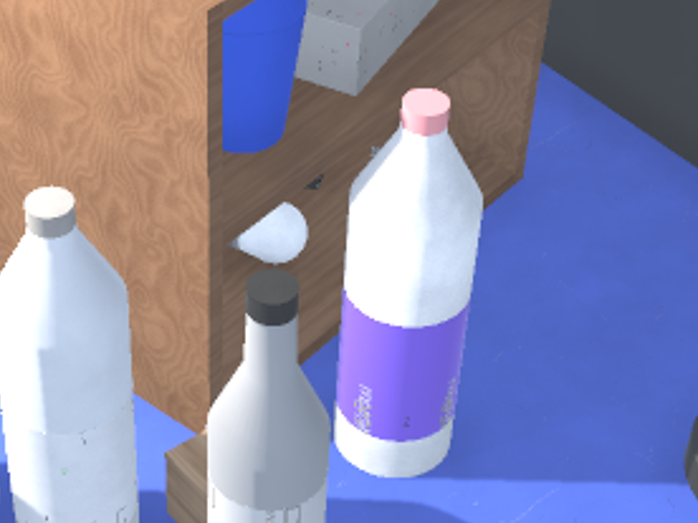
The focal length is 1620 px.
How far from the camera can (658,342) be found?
1343 mm

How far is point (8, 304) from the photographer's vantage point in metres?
0.97

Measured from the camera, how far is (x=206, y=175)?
1061 millimetres

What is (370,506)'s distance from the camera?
1195 millimetres

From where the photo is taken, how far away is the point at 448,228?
1067mm

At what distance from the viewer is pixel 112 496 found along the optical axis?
108.2 centimetres

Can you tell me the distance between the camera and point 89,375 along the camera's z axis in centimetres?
99.6

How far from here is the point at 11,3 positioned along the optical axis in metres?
1.10

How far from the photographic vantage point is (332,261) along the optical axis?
1373mm
